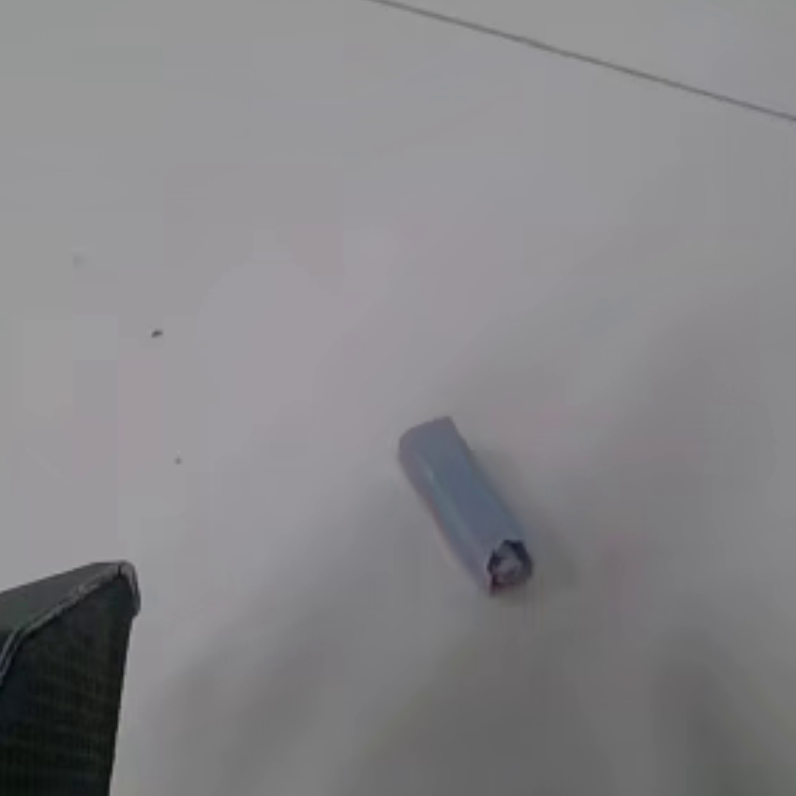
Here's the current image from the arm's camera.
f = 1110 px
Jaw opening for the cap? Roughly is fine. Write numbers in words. Eleven millimetres.
